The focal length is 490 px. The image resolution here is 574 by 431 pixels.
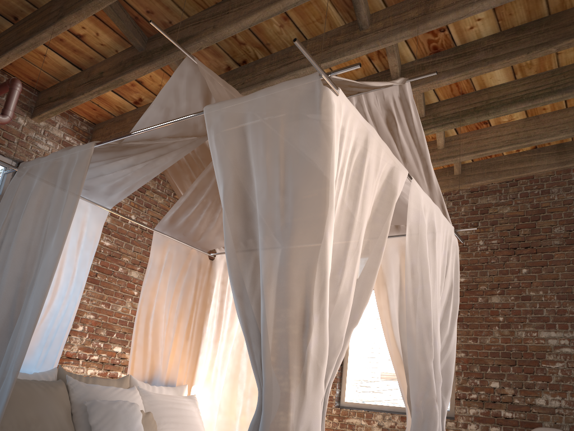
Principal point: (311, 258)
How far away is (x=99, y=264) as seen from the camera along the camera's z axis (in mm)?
4986

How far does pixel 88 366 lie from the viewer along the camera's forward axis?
481 centimetres

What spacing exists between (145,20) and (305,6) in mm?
1206

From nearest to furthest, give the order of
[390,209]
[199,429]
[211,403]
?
1. [390,209]
2. [199,429]
3. [211,403]

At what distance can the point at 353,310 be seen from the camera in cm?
204

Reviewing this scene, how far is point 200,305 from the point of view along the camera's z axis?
4.40 m

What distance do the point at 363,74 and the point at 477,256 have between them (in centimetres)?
217

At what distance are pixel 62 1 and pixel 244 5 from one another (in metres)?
1.28

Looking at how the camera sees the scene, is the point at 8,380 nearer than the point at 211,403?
Yes

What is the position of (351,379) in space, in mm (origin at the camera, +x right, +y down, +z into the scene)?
(446, 1331, 5430)

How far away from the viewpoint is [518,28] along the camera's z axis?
349 centimetres

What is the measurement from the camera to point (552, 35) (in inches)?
132

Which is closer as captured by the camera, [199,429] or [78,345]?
[199,429]

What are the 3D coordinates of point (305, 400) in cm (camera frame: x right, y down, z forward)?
(-2, 48, 166)

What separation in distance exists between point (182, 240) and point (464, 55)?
2.66 meters

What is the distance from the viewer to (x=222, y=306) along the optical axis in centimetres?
436

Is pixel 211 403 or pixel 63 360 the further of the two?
pixel 63 360

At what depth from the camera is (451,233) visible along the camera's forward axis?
3230mm

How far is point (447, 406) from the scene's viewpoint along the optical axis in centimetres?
288

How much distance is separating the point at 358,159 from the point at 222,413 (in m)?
2.57

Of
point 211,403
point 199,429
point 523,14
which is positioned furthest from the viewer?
point 211,403

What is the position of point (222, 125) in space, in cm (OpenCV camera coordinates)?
(-39, -58, 216)

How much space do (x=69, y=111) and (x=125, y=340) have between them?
2350 millimetres
